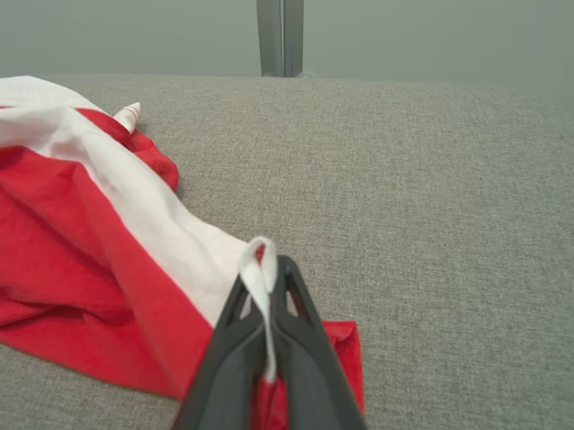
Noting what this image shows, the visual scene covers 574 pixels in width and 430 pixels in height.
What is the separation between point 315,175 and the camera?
0.752ft

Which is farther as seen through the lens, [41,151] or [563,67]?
[563,67]

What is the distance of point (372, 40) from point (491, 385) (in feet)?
1.819

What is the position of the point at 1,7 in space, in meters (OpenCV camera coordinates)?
(-0.462, -0.340, 0.594)

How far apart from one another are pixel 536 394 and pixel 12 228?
0.723 feet

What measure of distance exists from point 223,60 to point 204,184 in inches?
18.37

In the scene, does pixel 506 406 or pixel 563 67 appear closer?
pixel 506 406

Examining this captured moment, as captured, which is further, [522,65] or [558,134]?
[522,65]

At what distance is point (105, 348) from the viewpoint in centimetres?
14.6

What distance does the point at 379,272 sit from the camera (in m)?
0.178

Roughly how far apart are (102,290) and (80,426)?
52 mm

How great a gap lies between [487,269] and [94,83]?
13.58 inches

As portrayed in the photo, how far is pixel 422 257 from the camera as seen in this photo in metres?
0.186

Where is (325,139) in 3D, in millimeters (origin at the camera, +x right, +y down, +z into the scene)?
(25, -50, 260)

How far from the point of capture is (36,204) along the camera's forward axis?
0.154 m

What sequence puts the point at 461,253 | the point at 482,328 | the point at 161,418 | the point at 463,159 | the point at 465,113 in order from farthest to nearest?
the point at 465,113
the point at 463,159
the point at 461,253
the point at 482,328
the point at 161,418

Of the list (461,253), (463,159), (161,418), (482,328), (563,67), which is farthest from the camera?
(563,67)

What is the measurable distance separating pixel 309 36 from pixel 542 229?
0.490 m

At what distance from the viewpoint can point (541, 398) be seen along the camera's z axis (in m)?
0.141

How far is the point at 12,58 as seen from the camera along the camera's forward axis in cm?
64.9

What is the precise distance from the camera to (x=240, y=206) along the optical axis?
8.22 inches

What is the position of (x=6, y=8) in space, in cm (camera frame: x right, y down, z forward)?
(-45.6, -33.8, 59.6)

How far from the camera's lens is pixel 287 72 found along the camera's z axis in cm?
63.7
